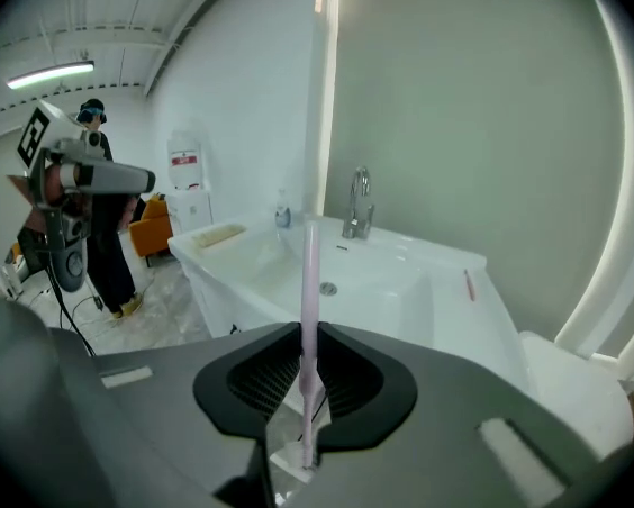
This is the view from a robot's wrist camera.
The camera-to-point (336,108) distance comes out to 63.1 cm.
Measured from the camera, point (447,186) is 53.6 cm away.
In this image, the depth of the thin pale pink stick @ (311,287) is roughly 11.5 cm.
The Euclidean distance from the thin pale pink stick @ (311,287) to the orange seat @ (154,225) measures 228.1 cm.
